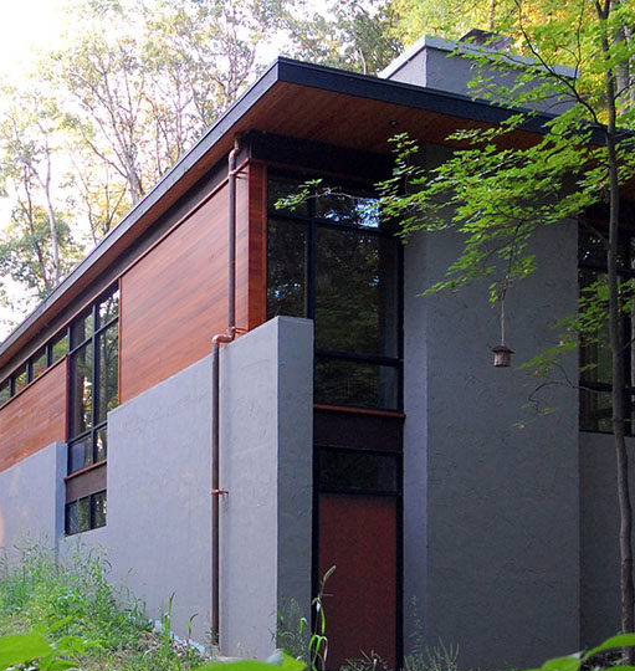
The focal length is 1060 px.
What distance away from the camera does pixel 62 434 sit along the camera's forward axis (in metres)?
14.5

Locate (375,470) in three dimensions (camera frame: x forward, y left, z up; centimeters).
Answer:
(904, -50, -115)

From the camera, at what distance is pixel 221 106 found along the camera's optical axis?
26.6 metres

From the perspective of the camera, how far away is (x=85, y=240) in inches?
1186

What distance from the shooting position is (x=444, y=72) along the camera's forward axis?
9497 mm

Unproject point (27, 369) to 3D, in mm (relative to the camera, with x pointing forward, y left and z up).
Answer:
(17291, 4747, -559)

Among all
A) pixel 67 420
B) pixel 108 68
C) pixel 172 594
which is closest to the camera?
pixel 172 594

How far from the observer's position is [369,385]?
922cm

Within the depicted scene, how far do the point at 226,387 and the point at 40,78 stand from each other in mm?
20657

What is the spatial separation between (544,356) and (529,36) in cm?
264

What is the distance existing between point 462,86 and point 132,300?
15.1 ft

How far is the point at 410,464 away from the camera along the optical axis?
8972 millimetres

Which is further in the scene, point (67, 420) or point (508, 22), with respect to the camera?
point (67, 420)

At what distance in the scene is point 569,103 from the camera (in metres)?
10.4

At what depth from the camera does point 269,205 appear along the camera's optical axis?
9.06 metres

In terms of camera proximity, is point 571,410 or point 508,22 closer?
point 508,22

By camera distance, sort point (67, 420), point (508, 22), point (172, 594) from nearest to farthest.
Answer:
point (508, 22), point (172, 594), point (67, 420)

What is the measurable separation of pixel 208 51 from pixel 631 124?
20912 mm

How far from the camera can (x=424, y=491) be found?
8741 mm

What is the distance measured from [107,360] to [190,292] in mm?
3406

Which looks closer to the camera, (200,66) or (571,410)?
(571,410)

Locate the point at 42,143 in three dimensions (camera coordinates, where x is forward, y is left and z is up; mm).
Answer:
(28739, 7494, 5239)

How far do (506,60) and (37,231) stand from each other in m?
25.1
